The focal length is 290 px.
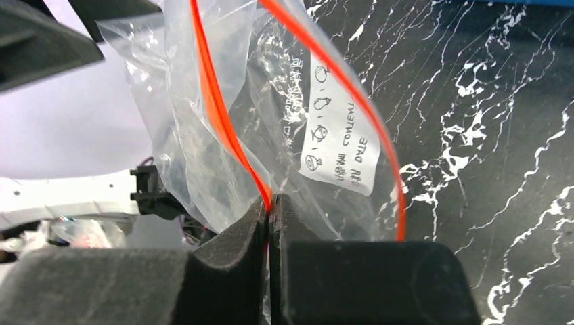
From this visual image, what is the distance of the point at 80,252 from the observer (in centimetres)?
3.3

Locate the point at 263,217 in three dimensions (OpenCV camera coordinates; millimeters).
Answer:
(-10, 22, 127)

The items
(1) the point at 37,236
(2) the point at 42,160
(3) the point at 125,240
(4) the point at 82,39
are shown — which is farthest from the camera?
(1) the point at 37,236

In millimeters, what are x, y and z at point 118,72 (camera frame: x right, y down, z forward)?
(-385, -212, 665)

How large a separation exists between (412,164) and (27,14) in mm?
354

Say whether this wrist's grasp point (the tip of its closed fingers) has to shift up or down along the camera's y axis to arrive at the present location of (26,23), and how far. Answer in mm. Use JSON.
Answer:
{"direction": "up", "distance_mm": 97}

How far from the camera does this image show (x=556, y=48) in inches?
11.01

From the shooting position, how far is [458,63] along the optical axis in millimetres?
336

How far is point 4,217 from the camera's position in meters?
0.417

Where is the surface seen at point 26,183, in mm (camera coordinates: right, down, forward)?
(-394, 27, 439)

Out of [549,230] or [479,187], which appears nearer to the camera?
[549,230]

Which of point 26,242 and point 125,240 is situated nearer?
point 125,240

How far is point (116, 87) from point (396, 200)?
2.170 feet

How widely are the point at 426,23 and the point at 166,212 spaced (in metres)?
0.493

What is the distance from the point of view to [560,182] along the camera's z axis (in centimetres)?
25.6

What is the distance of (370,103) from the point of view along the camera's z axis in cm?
40.2

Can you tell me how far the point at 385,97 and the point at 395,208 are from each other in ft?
0.480

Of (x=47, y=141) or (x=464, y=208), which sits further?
(x=47, y=141)

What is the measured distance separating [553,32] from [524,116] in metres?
0.087

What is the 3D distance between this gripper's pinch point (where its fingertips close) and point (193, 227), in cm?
51.6

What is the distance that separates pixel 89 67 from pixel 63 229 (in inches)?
23.08

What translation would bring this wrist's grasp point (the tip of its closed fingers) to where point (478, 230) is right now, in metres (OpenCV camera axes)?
(0.197, 0.047, 0.138)

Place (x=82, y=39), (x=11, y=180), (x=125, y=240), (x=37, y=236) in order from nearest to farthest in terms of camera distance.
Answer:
(x=82, y=39)
(x=11, y=180)
(x=125, y=240)
(x=37, y=236)

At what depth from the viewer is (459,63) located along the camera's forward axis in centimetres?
33.5

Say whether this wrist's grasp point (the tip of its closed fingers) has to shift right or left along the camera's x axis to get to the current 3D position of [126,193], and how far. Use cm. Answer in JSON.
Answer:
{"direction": "left", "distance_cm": 25.3}

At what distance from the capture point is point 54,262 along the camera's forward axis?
0.106 ft

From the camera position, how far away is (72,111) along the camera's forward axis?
2.150 ft
